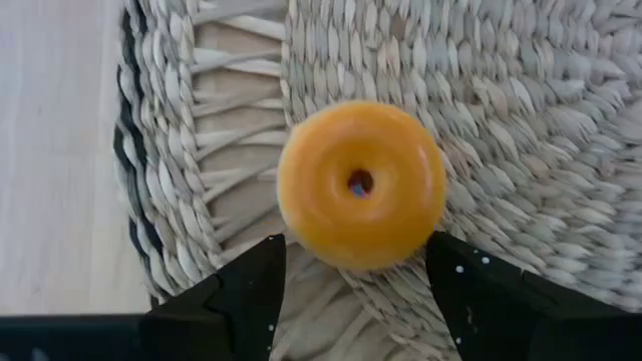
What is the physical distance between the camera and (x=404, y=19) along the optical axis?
111 mm

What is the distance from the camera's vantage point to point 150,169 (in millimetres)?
115

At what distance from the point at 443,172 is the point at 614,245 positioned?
0.195 ft

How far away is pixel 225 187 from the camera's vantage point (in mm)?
112

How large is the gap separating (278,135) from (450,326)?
0.08 metres

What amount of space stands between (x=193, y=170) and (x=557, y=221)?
0.12m

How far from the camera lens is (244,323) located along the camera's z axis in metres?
0.07

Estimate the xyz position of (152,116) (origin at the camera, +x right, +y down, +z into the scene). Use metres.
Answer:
(-0.062, -0.024, 0.117)

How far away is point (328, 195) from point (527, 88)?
0.07m

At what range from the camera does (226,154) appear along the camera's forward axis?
0.377ft

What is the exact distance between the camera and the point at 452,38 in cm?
10.8

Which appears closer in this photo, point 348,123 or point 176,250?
point 348,123

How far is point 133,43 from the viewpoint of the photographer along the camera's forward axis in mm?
121

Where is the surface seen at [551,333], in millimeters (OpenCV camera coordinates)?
(39, 25, 54)

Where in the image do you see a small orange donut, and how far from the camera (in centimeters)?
(362, 186), 9.1 centimeters

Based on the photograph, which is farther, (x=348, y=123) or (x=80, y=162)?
(x=80, y=162)

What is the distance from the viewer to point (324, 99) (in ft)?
0.37
